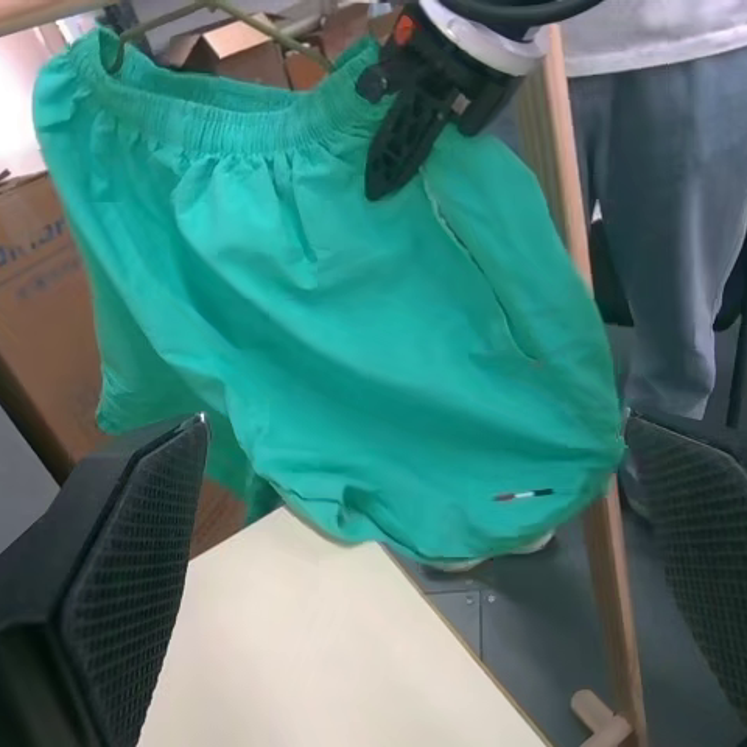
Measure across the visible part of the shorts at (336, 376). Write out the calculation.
Actual span ≈ 27.2 cm
Edge pixels: (317, 86), (348, 543)
Span in pixels = √((348 − 317)² + (543 − 86)²) = 458 px
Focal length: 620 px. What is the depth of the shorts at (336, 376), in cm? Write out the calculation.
Distance from the camera = focal length × actual span ÷ span in pixels = 620 × 27.2 ÷ 458 = 36.8 cm
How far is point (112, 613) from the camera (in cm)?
6.7
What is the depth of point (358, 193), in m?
0.375
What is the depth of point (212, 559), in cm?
38.6
